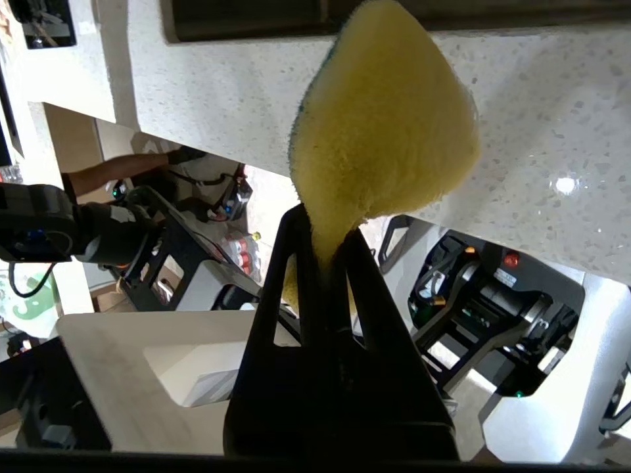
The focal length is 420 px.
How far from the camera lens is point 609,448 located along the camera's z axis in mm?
1036

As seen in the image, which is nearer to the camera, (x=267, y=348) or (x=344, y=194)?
(x=267, y=348)

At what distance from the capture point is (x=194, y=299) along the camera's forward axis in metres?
0.521

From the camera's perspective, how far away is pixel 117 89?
53.2cm

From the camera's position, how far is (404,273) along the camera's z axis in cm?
106.4

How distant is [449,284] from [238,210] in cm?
112.6

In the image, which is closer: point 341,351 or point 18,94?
point 341,351

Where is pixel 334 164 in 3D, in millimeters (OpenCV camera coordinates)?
(4, -18, 105)

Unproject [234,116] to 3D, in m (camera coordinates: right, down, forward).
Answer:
(-0.070, -0.103, 0.360)

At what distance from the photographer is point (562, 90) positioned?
0.184 m

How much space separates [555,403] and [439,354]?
0.227 meters

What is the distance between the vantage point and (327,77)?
0.108 meters

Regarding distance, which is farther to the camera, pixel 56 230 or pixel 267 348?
pixel 56 230

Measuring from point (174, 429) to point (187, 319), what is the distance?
0.128 m

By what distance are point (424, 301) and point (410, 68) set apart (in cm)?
96.7

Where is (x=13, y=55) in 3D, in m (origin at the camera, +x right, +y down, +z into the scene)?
(-0.711, -0.427, 0.928)

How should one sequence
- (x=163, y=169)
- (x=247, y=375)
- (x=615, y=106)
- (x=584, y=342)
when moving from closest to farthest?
(x=247, y=375), (x=615, y=106), (x=584, y=342), (x=163, y=169)

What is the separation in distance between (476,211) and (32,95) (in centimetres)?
105.8

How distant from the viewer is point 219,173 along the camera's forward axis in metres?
1.955

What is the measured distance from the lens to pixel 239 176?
73.51 inches

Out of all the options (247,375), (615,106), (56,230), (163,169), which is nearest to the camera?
(247,375)

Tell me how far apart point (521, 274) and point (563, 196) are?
73.2cm

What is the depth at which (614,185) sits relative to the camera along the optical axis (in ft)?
0.595
